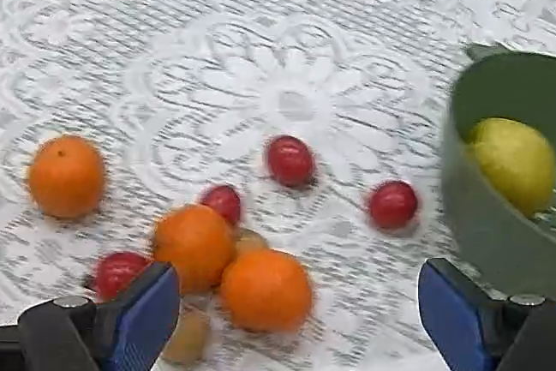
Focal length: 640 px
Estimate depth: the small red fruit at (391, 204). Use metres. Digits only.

0.381

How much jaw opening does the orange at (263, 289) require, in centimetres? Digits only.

4.4

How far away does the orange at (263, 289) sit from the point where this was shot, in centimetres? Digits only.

29.6

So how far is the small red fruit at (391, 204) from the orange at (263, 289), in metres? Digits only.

0.116

